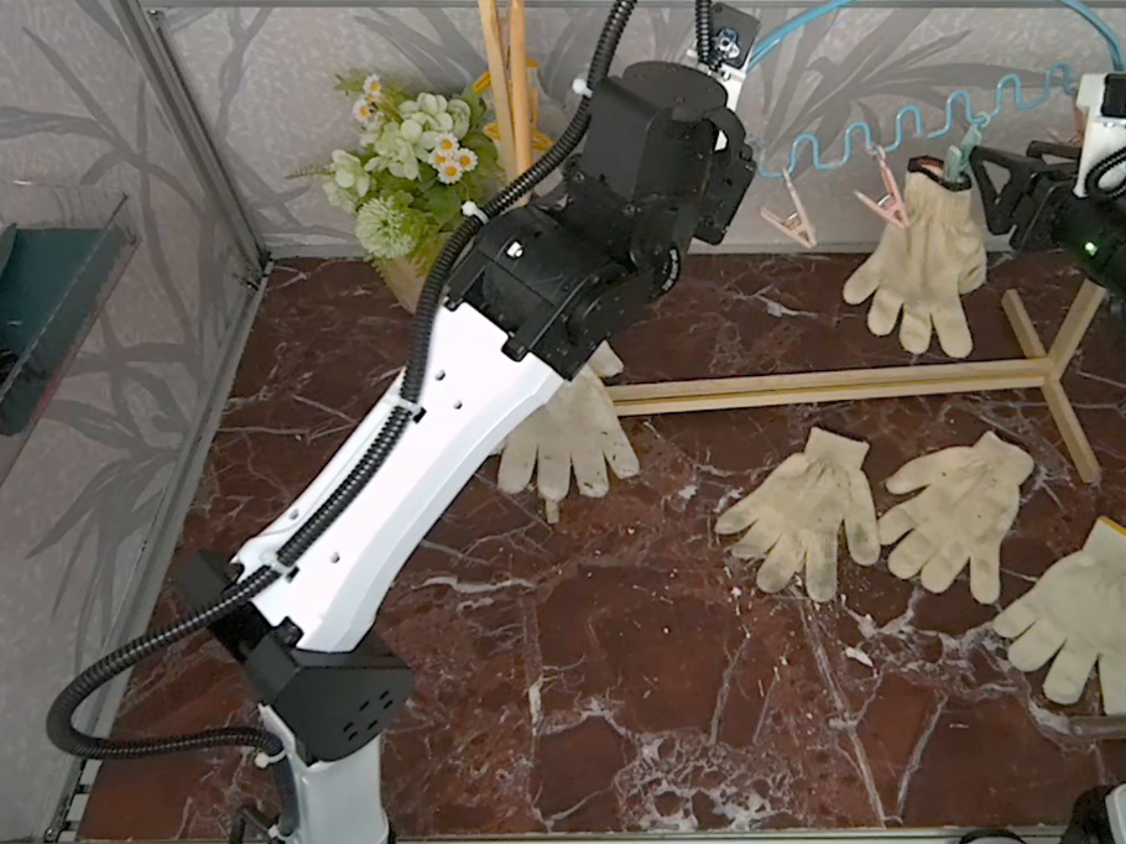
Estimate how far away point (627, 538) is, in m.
0.97
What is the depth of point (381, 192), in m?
0.92
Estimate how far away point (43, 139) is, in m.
0.87
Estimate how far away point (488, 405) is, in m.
0.45
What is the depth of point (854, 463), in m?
1.01
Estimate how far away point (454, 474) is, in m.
0.47
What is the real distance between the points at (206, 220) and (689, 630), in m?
0.78
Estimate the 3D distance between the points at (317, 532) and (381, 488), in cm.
3.5
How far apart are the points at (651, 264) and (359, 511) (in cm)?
20.0
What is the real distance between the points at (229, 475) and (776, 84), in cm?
77.3
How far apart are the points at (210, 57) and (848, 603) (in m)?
0.92
